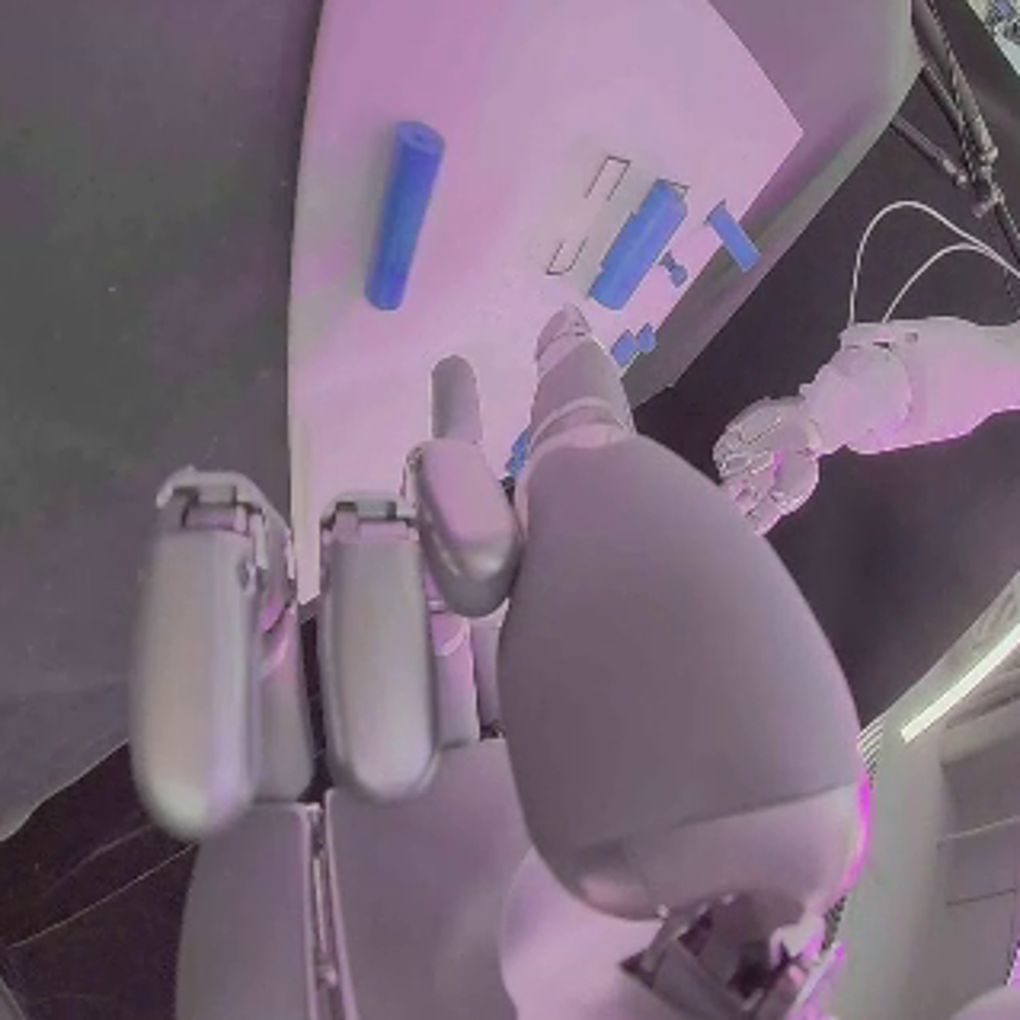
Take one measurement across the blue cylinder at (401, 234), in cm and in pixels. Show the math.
True size ~ 5.0 cm
Edge pixels: (388, 307), (422, 124)
Size in pixels = sqrt((422 - 388)**2 + (307 - 124)**2) = 186 px
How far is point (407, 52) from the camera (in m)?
0.086
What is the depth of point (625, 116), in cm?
15.6
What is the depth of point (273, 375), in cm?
14.4
